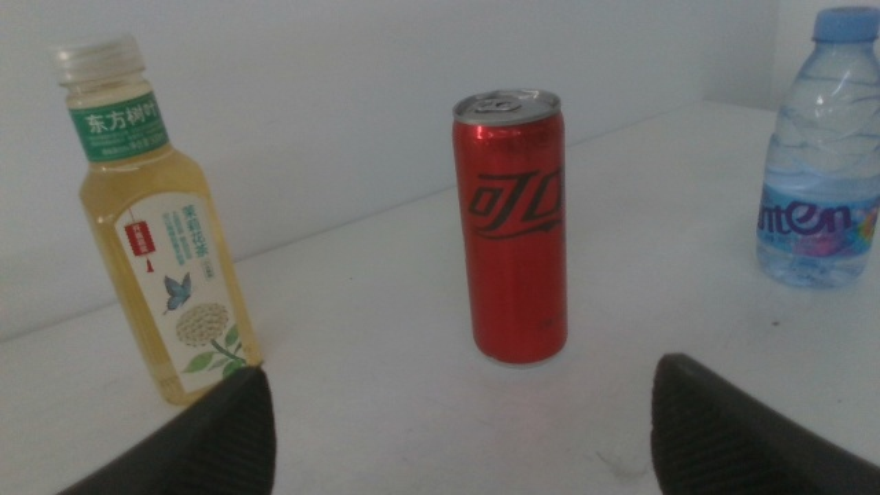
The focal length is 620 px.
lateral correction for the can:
right: 3.2 cm
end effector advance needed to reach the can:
19.0 cm
